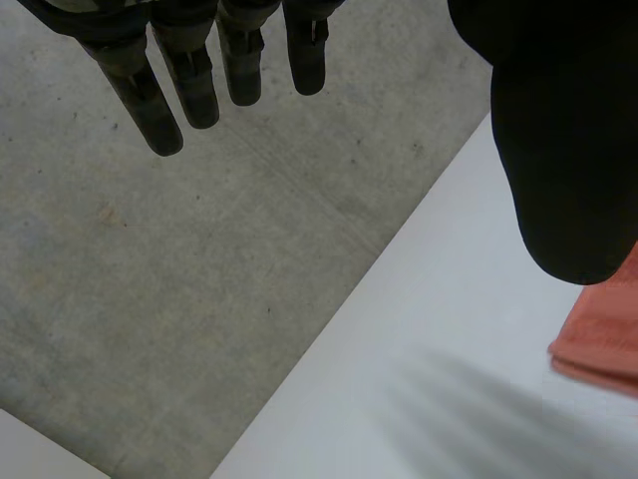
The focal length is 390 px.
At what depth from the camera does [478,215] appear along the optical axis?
0.52m

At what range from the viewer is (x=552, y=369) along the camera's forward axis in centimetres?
27.5

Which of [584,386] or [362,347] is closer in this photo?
[584,386]

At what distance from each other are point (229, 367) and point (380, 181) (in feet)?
1.43

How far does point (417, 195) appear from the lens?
763 mm

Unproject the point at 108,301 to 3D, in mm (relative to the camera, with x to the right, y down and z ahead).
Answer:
(-341, 95, 626)

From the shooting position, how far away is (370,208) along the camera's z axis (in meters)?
0.74

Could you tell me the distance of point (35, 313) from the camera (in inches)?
23.63

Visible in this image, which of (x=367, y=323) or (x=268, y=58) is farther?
(x=268, y=58)

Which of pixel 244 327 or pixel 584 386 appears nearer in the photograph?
pixel 584 386

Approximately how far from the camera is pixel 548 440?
0.799ft

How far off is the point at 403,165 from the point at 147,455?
0.68 m

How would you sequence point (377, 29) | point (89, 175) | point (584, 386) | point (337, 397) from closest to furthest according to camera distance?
point (584, 386) → point (337, 397) → point (89, 175) → point (377, 29)

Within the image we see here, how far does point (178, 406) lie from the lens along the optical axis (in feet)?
2.14

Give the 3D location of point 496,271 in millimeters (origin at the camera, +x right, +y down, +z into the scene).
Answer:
(182, 30, 401)

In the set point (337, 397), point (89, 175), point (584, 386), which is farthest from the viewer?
point (89, 175)

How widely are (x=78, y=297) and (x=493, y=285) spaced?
602 mm

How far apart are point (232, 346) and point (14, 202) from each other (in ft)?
1.34

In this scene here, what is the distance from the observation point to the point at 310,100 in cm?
71.1

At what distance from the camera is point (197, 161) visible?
662mm

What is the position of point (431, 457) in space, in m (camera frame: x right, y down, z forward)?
(0.088, 0.169, 0.306)

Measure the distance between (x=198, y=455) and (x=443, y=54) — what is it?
875 millimetres

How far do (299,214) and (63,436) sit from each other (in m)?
0.52
